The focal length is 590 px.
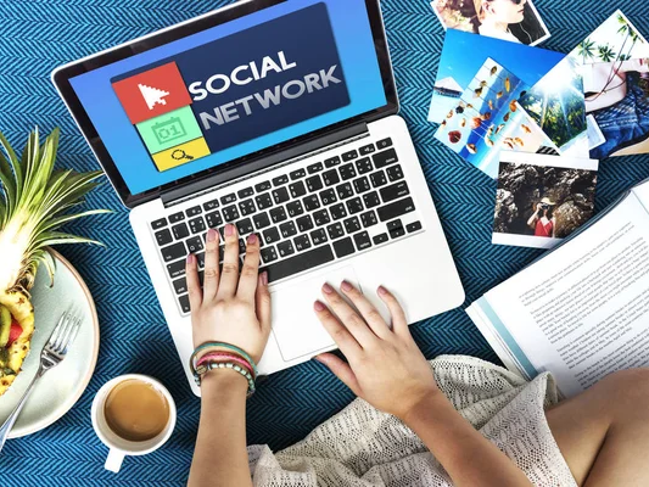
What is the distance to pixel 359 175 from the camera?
2.83 feet

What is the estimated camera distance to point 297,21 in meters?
0.74

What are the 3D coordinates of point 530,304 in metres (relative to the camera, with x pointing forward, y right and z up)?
(0.91, 0.31, -0.09)

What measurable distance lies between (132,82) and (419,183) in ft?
1.38

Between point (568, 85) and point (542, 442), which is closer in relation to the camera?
point (542, 442)

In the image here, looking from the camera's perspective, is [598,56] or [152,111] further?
[598,56]

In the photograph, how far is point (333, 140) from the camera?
86 cm

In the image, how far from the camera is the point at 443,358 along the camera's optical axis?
0.91 meters

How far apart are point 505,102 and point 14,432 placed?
88cm

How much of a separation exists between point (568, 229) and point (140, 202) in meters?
0.65

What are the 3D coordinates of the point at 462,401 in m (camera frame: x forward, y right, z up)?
(0.91, 0.21, -0.24)

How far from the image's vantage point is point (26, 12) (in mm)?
904

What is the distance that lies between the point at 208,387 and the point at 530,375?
1.61 feet

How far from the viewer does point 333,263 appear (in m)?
0.86

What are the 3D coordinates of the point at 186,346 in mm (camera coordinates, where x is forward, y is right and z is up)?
(880, -207, -155)

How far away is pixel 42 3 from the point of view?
90cm

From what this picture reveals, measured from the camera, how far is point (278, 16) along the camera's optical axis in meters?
0.73

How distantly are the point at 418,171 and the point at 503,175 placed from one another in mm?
154

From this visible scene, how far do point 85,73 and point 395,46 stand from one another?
466 mm

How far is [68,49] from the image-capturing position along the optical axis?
0.91 m
